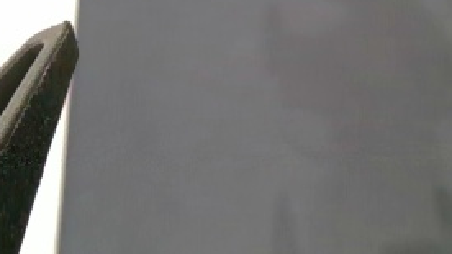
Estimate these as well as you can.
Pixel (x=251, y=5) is 0 mm above the table.
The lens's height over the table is 363 mm.
